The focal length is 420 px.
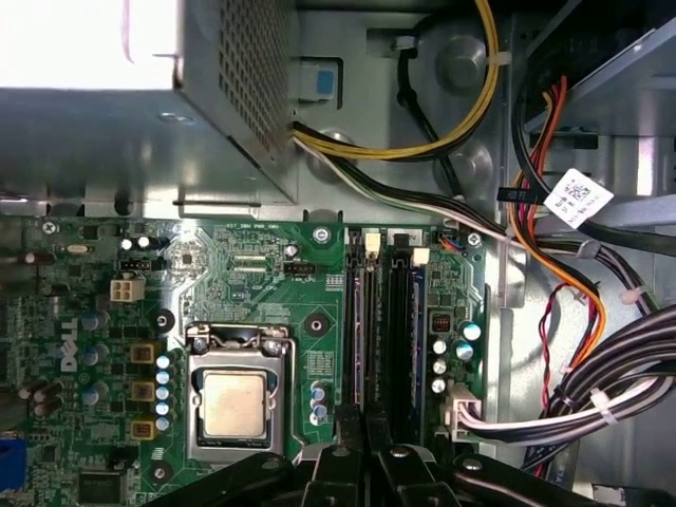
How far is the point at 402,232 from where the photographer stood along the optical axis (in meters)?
0.200

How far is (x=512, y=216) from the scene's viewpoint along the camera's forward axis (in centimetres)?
17.9

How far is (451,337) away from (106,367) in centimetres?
16.6

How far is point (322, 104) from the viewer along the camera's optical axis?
210 mm

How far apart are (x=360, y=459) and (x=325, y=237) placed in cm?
11.3

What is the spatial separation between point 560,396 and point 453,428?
4.8 centimetres

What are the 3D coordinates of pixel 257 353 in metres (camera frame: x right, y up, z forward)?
(-0.037, -0.045, 0.197)

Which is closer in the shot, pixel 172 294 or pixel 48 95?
pixel 48 95

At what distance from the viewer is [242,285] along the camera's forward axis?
0.661ft

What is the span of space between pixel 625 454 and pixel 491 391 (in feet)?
0.273

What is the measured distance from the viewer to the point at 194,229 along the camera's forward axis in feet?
0.664

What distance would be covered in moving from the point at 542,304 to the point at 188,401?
17.9 centimetres

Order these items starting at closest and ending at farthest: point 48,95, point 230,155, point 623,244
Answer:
1. point 48,95
2. point 230,155
3. point 623,244

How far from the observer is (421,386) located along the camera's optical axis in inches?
6.76

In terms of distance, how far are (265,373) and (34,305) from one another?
4.69 inches

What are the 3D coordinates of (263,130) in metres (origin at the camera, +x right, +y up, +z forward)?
(-0.021, 0.038, 0.124)

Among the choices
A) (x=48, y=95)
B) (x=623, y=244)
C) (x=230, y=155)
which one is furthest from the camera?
(x=623, y=244)

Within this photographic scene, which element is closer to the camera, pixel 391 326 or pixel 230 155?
pixel 230 155

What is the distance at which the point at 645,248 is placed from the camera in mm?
126

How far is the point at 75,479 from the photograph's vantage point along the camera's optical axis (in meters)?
0.203

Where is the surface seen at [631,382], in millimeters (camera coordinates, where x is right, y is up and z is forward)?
(98, -41, 137)

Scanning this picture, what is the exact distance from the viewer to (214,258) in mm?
202

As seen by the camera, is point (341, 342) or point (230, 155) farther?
point (341, 342)
